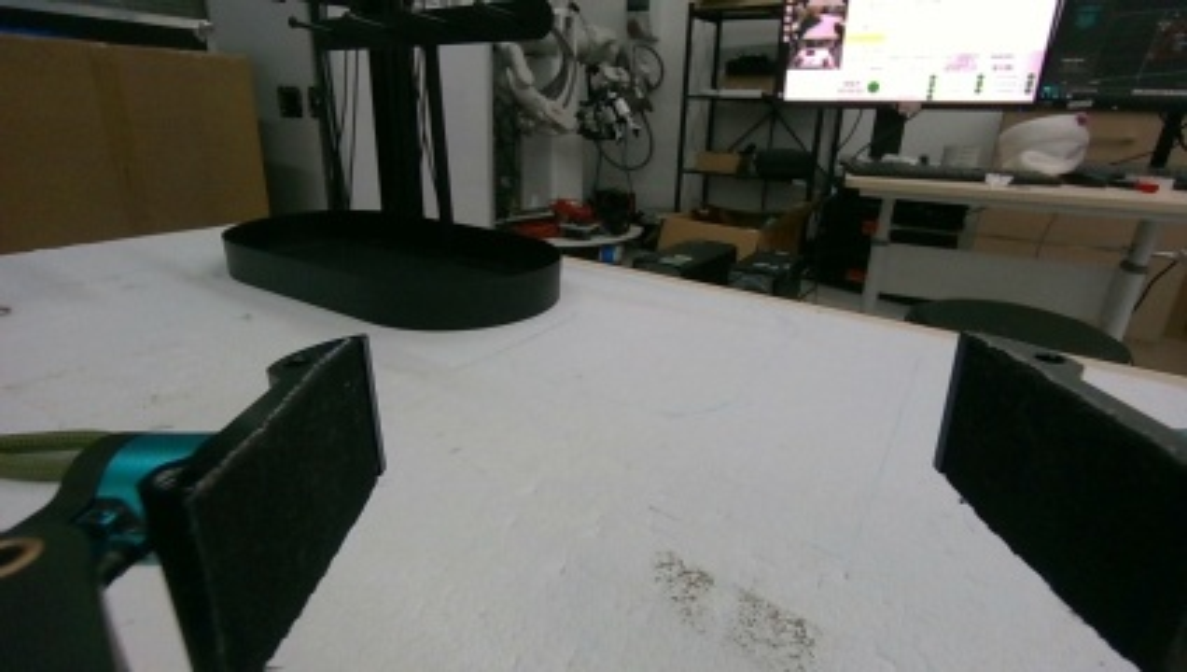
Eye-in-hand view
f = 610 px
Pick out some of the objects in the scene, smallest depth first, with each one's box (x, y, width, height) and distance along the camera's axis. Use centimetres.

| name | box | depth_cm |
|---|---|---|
| white desk | [0, 232, 1131, 440] | 23.4 |
| black oval tray | [224, 210, 336, 120] | 49.4 |
| black round stool | [904, 300, 230, 64] | 101.4 |
| cardboard box | [0, 36, 269, 216] | 122.3 |
| computer monitor | [1039, 0, 148, 112] | 134.3 |
| white helmet | [997, 115, 92, 61] | 138.9 |
| white desk | [845, 176, 342, 163] | 141.4 |
| computer monitor | [778, 0, 280, 106] | 153.0 |
| cardboard box | [658, 202, 157, 56] | 241.8 |
| cardboard box | [694, 151, 48, 23] | 293.6 |
| cardboard box | [719, 76, 56, 16] | 293.8 |

